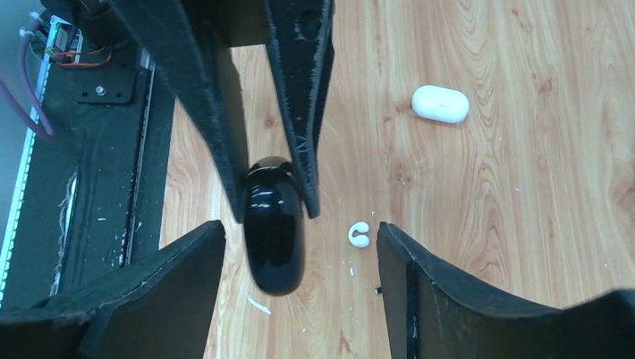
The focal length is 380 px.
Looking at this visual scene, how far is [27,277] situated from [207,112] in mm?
402

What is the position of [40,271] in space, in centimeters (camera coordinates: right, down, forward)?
(-29.5, 9.9, 39.9)

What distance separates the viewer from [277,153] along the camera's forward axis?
451 mm

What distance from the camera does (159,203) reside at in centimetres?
43.3

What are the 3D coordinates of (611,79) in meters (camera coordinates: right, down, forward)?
(0.380, -0.129, 0.499)

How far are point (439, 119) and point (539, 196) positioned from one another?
14.8 cm

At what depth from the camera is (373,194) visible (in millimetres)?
443

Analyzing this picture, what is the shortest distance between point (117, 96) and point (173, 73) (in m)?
0.394

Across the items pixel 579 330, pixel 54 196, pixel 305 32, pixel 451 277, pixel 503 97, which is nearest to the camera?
pixel 579 330

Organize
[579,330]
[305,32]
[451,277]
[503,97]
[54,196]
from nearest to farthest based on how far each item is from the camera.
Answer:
[579,330] → [451,277] → [305,32] → [54,196] → [503,97]

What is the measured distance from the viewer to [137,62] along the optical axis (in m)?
0.468

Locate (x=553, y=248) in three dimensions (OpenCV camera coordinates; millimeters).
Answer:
(268, 79, 436)

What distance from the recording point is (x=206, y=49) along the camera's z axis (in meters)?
0.124

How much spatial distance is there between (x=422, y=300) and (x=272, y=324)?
348 mm

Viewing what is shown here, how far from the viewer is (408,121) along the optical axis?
0.470 meters

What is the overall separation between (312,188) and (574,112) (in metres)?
0.475

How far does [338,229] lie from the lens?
16.94 inches

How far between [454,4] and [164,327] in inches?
21.83

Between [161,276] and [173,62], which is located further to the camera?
[173,62]

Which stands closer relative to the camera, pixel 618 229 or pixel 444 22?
pixel 618 229

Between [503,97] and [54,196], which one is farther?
[503,97]

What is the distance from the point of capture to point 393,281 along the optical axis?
11.5cm

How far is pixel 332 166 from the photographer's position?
450 mm
